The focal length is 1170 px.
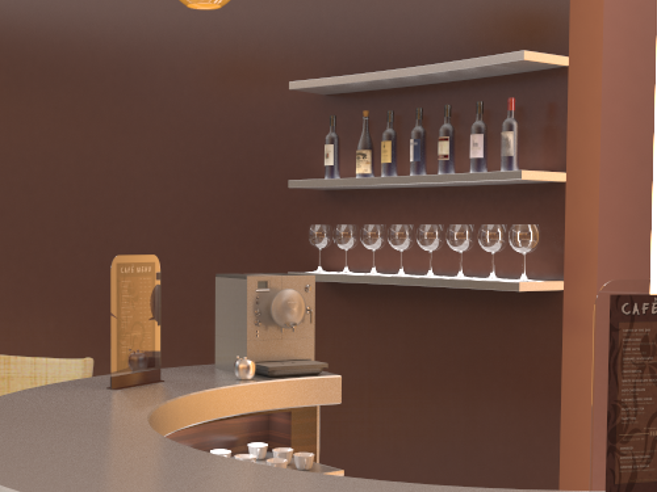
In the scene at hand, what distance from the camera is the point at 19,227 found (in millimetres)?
6496

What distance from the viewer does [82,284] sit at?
6.33 metres

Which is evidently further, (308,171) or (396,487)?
(308,171)

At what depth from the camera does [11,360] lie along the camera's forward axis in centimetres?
554

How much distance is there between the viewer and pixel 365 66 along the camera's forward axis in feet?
17.6

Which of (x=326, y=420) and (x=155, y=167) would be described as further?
(x=155, y=167)

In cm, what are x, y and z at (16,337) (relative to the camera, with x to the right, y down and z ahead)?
(-176, 52, 651)

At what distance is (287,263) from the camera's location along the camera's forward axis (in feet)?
18.6

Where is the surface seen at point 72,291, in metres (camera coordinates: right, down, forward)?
(-1.40, 0.25, 6.36)

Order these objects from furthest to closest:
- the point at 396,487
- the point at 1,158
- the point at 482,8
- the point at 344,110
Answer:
1. the point at 1,158
2. the point at 344,110
3. the point at 482,8
4. the point at 396,487

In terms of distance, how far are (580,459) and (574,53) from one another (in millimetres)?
1606

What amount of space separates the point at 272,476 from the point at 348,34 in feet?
11.3

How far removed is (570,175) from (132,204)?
8.37 feet

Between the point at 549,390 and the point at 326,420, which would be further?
the point at 326,420

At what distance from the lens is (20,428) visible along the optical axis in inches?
112

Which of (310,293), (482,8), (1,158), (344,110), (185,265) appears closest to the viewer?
(310,293)

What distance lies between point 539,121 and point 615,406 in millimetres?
2928

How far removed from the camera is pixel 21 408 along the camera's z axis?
3.15m

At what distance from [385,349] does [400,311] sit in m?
0.20

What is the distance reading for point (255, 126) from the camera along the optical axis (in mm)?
5779

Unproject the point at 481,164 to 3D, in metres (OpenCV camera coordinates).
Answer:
(0.61, -0.33, 4.72)

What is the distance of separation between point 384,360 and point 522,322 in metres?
0.80

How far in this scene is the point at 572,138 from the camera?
15.0ft
